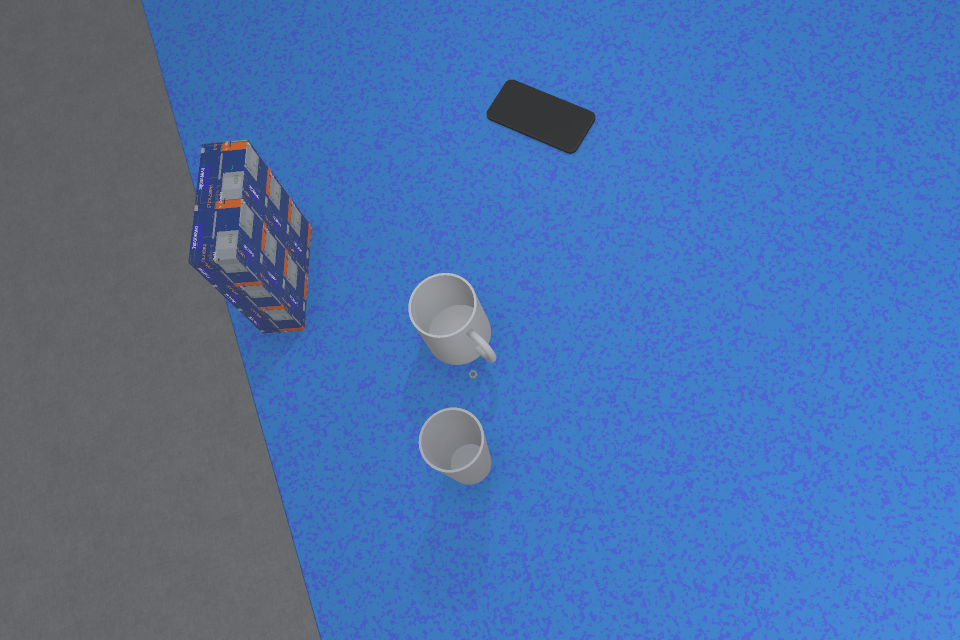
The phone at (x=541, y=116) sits 1.46 metres from the camera.
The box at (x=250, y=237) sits 1.25 metres from the camera.
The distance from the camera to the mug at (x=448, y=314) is 1.38 metres.
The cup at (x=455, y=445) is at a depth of 1.30 metres.
